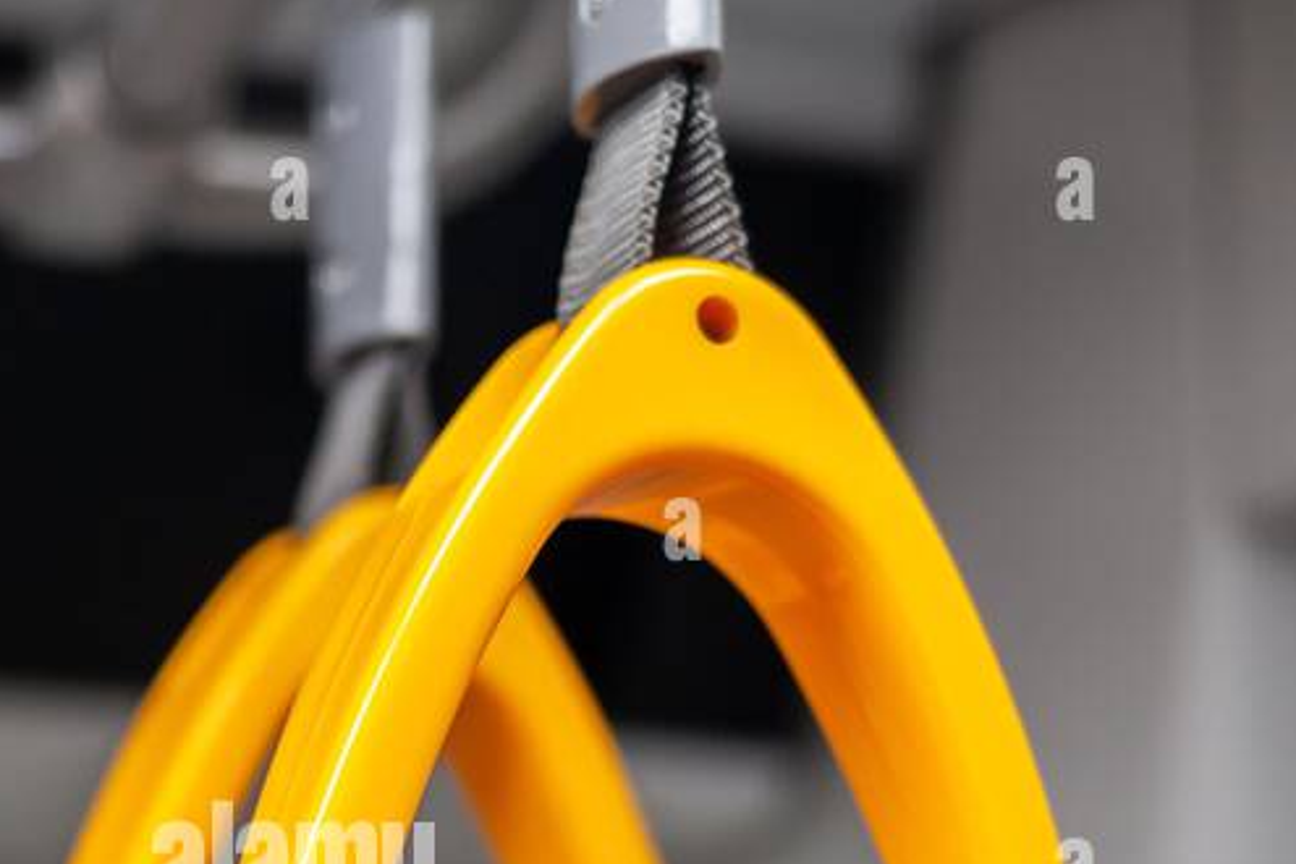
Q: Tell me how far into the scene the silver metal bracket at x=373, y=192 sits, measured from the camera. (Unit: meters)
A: 0.98 m
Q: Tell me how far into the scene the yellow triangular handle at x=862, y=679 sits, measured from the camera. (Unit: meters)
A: 0.87 m
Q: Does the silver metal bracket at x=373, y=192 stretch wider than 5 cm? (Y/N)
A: N
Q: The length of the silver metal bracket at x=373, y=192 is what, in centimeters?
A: 7 cm
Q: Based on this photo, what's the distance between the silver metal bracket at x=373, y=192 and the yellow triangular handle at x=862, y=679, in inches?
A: 7 in
